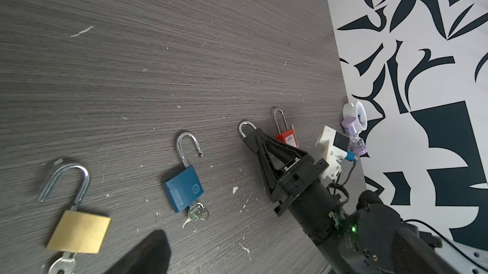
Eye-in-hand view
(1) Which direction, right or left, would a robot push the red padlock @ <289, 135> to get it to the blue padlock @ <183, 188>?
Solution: left
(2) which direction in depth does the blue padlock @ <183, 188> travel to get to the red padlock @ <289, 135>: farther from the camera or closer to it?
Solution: farther
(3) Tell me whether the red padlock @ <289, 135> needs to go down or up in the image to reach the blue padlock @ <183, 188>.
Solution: down
